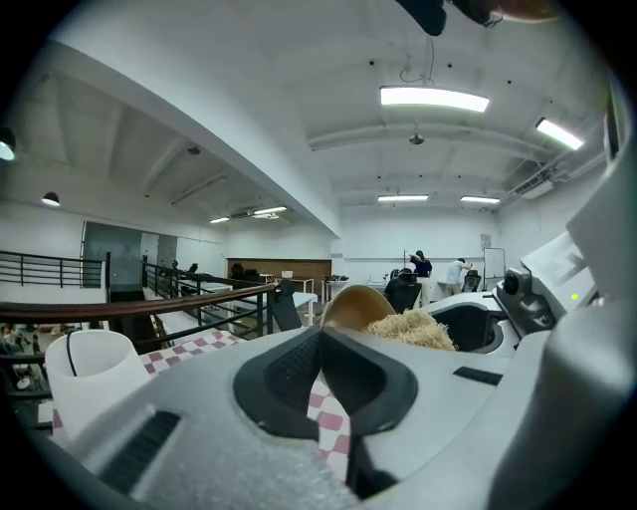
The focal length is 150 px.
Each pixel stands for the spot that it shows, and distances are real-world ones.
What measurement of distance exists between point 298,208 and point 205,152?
250.7cm

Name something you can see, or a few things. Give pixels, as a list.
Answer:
- bowl (347, 301)

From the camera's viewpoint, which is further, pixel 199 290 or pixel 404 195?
pixel 404 195

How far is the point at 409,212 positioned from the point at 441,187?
4.358ft

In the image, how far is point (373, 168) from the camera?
3.214 m

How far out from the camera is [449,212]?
13.064ft

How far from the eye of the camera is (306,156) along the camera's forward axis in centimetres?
234.6

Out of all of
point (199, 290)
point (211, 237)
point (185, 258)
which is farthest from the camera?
point (211, 237)

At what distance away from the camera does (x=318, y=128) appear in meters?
2.241

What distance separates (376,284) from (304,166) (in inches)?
142.38

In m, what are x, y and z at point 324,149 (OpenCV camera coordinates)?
(0.134, -2.064, 2.685)

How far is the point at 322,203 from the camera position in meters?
3.248

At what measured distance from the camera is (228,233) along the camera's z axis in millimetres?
6547

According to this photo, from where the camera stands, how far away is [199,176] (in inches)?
125.58

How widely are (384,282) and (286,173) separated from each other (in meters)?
3.983

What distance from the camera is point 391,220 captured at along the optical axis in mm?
4563

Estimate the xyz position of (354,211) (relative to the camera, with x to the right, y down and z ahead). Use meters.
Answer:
(1.237, -1.385, 4.931)
